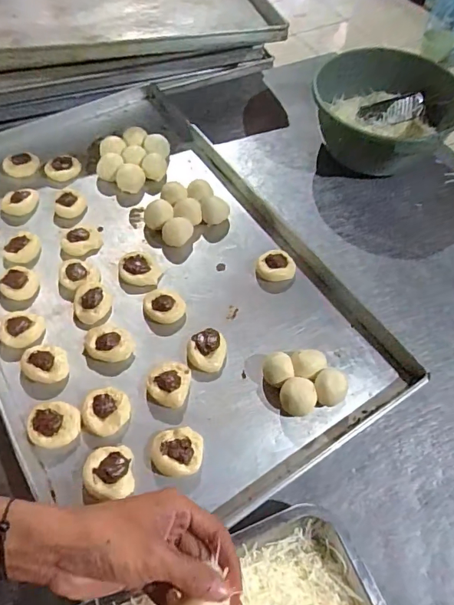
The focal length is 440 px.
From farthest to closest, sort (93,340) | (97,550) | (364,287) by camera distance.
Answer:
1. (364,287)
2. (93,340)
3. (97,550)

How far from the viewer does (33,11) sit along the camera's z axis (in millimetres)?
816

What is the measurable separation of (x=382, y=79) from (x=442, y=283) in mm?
425

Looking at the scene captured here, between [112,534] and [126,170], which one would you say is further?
[126,170]

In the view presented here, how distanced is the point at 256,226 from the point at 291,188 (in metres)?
0.120

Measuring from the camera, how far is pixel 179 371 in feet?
1.780

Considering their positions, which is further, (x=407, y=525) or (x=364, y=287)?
(x=364, y=287)

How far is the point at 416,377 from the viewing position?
554 millimetres

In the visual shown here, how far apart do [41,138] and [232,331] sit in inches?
22.44

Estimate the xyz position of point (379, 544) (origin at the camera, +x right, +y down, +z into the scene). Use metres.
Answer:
(0.161, 0.255, 0.468)

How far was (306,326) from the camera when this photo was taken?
0.607 metres

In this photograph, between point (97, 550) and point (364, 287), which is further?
point (364, 287)

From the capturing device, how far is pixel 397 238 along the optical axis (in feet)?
2.334

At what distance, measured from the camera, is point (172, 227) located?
2.214 feet

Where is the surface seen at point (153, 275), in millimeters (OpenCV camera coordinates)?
(-105, -38, 633)

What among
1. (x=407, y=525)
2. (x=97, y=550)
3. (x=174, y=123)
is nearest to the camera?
(x=97, y=550)

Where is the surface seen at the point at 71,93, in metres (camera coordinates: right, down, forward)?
(-0.295, -0.396, 0.837)

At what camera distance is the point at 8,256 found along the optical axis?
0.634m

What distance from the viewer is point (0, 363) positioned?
551mm

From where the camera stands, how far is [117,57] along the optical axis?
804 mm

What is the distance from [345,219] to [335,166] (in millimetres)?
121

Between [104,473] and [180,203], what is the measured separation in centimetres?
40.2

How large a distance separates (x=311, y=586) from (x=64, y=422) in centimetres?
30.8
